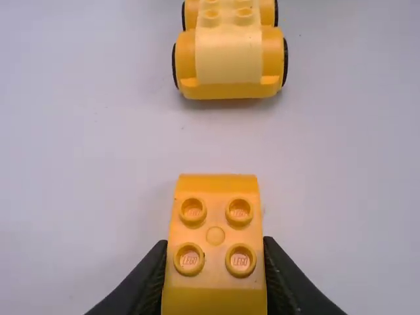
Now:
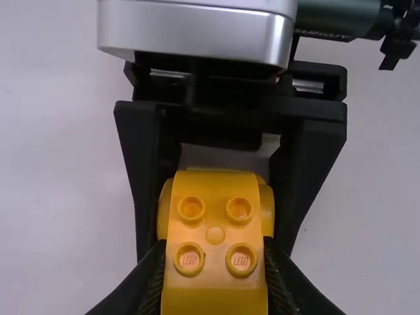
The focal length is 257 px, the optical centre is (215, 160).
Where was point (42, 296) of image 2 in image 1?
[101, 86]
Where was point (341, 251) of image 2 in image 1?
[333, 51]
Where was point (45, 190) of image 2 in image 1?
[95, 37]
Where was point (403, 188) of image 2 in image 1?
[385, 16]
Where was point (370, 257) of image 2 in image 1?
[357, 52]
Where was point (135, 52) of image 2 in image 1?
moved
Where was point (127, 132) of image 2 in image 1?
moved
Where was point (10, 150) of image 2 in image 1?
[63, 19]
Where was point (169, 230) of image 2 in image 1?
moved
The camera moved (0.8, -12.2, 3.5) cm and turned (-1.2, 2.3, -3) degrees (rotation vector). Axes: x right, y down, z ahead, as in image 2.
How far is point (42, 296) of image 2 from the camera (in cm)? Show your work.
Same point in image 1: (101, 86)
Lens distortion: small
Without the rotation = (101, 86) rotated by (1.2, -2.3, 3) degrees = (92, 72)
Disparity in y = 72 − 296 = -224 px
Pixels from centre = 72 − 160 = -88 px
Depth = (focal length × move down − pixels from centre × move ahead) / disparity = (257 × (-12.2) − (-88) × 3.5) / (-224) = (-3135.4 − (-308)) / (-224) = -2827.4 / (-224) = 12.6 cm
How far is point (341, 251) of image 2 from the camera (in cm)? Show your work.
Same point in image 1: (333, 51)
Lens distortion: small
Without the rotation = (333, 51) rotated by (1.2, -2.3, 3) degrees = (327, 53)
Disparity in y = 53 − 251 = -198 px
Pixels from centre = 53 − 160 = -107 px
Depth = (focal length × move down − pixels from centre × move ahead) / disparity = (257 × (-12.2) − (-107) × 3.5) / (-198) = (-3135.4 − (-374.5)) / (-198) = -2760.9 / (-198) = 13.9 cm
